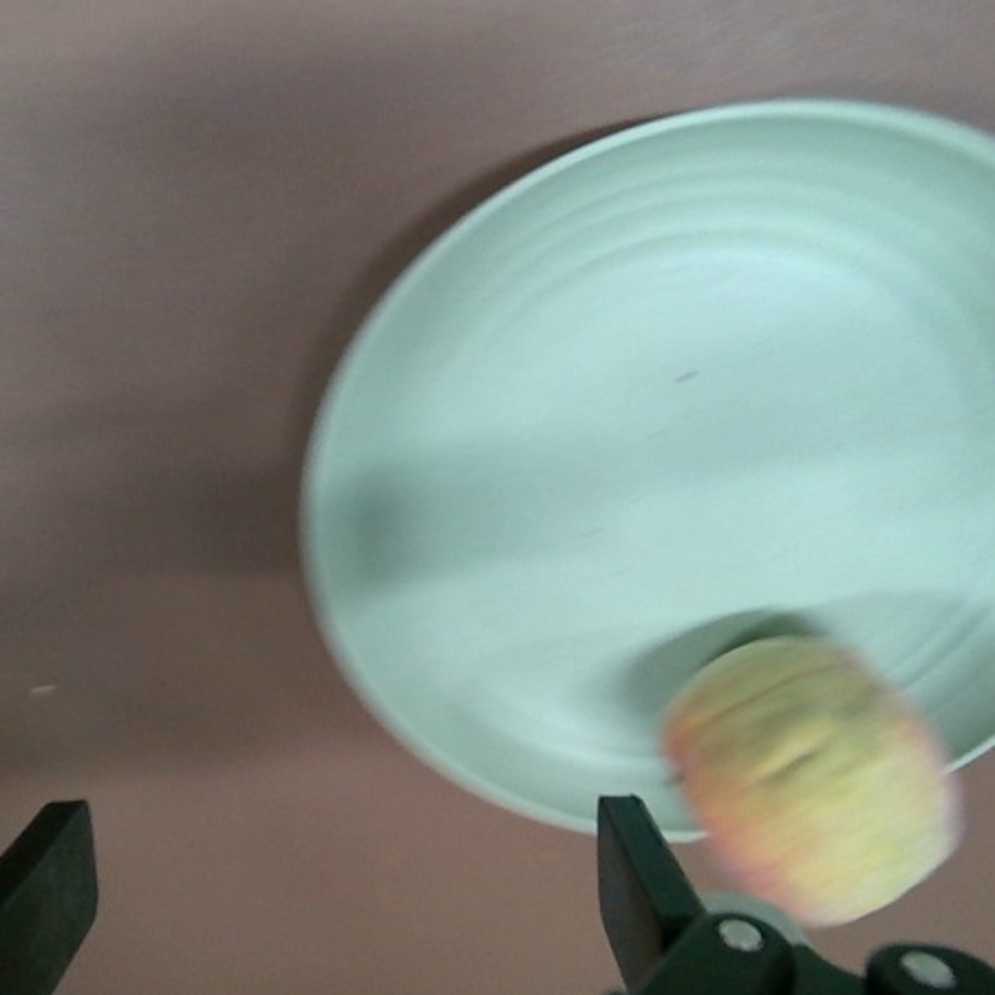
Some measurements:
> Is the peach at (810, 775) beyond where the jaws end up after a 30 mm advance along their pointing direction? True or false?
true
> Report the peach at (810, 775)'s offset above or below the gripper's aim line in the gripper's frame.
The TCP, moving up or down in the gripper's own frame to center on the peach at (810, 775), needs to go 0.021 m down.
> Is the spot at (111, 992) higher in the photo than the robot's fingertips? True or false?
False.
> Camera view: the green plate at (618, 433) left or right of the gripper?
Right for the green plate at (618, 433).
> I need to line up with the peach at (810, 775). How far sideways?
About 0.121 m right.
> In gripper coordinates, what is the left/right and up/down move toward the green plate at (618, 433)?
It's 0.073 m right and 0.070 m up in the gripper's frame.
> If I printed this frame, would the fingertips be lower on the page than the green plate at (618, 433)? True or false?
True.
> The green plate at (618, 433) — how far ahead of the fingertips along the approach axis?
Around 0.088 m forward.
